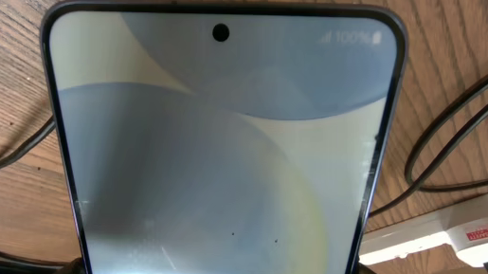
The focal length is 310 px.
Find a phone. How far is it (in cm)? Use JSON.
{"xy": [224, 100], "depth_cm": 6.3}
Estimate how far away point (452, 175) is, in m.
0.27
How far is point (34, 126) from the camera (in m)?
0.17
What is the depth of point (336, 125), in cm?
6.4
